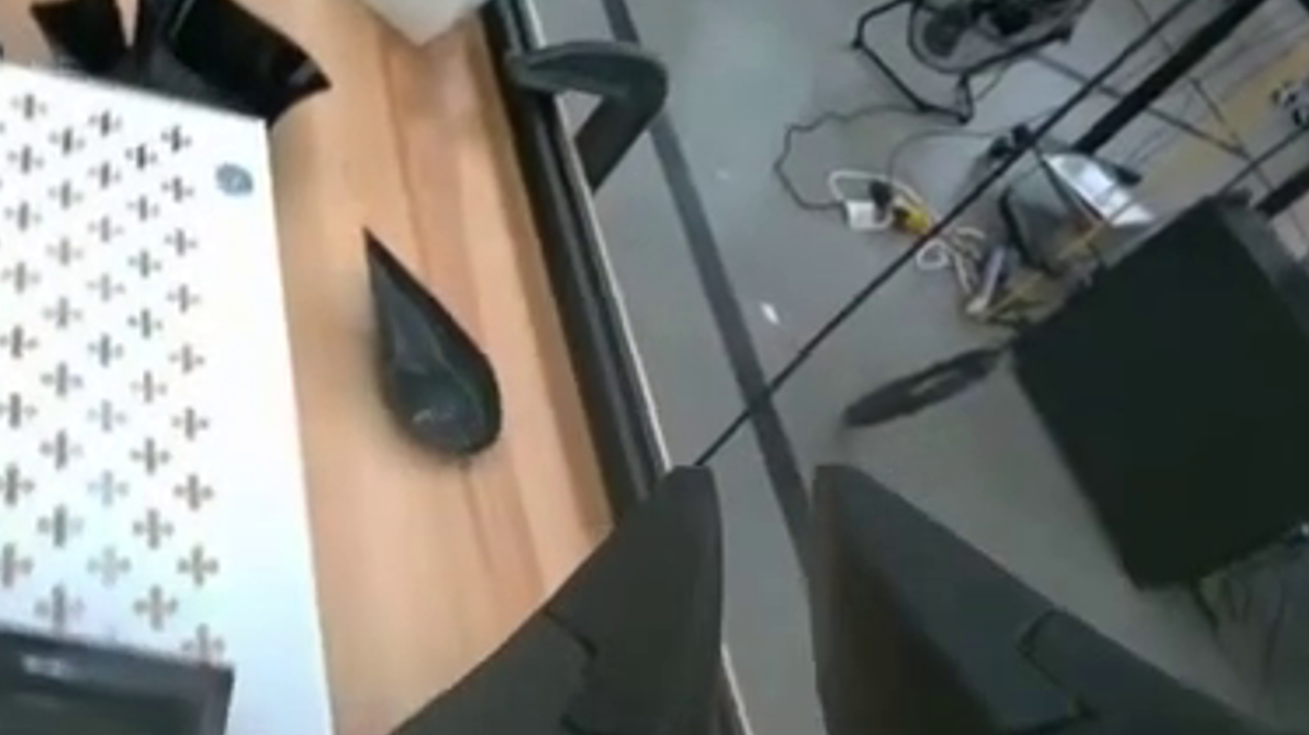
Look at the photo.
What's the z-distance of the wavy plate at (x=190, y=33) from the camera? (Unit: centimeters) Close to 46.9 cm.
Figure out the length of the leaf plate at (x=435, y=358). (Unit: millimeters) I make the leaf plate at (x=435, y=358) about 96 mm.
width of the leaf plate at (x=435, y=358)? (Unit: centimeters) 3.7 cm wide.
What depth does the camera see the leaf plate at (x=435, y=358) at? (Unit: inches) About 17.7 in from the camera.
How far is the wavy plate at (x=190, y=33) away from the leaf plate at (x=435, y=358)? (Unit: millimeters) Around 173 mm.
